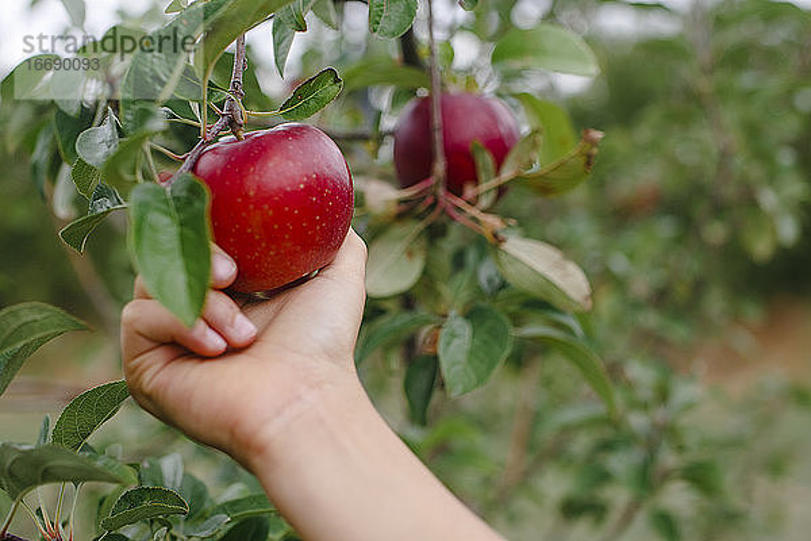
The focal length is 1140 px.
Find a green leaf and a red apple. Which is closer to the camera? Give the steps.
Green leaf: pixel (173, 244), depth ≈ 42.7 cm
Red apple: pixel (277, 203), depth ≈ 50.5 cm
Comparison: 42.7 < 50.5
Answer: green leaf
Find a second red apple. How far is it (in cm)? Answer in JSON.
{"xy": [456, 137], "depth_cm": 69.3}
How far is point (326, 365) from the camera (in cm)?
52.4
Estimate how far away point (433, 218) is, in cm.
67.9
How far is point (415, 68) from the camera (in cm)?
72.1
